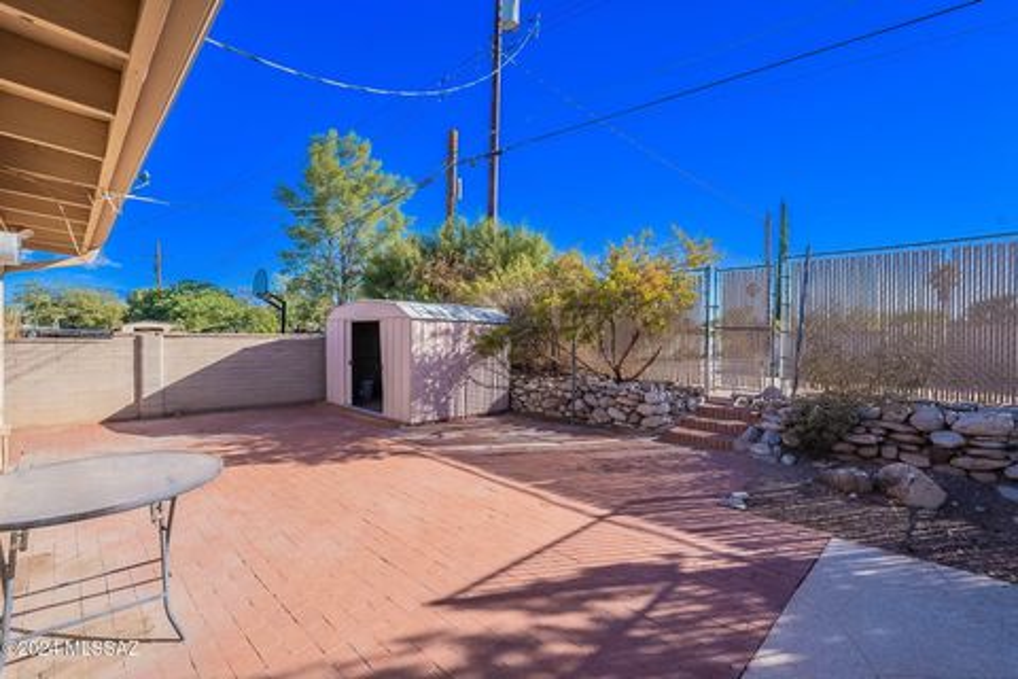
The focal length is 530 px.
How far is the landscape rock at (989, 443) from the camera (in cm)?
538.3
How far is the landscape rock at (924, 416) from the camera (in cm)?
581.6
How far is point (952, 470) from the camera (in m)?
5.584
